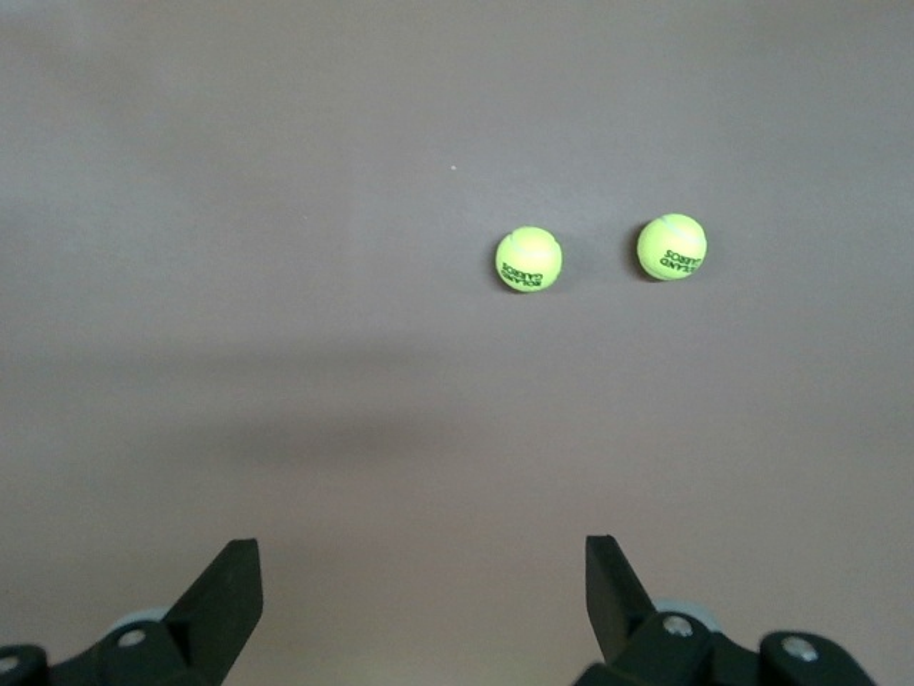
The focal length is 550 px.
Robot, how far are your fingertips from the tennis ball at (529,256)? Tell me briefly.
About 42.6 cm.

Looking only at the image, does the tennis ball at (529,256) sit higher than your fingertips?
Yes.

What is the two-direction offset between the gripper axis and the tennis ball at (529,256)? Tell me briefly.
Shift 8.4 cm to the right and 10.2 cm up.

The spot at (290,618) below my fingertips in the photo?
Yes.

